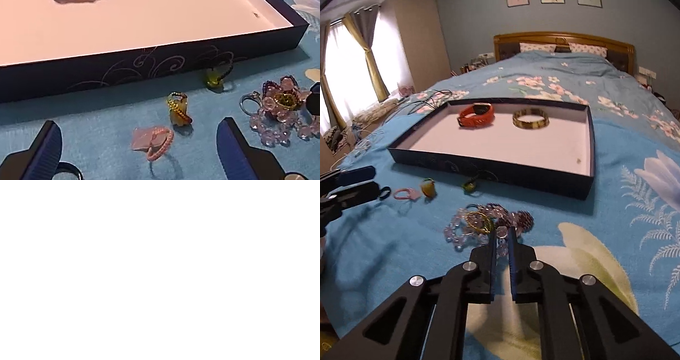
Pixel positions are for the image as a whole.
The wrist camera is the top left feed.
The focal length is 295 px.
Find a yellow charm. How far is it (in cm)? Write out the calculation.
Position in the image: (178, 111)
Edges: (175, 92), (182, 127)
Span in pixels = sqrt((182 - 175)^2 + (127 - 92)^2) = 36 px
True span: about 2.3 cm
Distance from the camera = focal length * true span / span in pixels = 295 * 2.3 / 36 = 18.8 cm
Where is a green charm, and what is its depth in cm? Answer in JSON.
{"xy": [214, 78], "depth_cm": 21.4}
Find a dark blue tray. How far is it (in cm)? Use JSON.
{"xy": [87, 85], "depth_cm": 18.9}
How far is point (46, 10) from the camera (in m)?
0.25
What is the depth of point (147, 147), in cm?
16.7
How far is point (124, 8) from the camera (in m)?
0.27
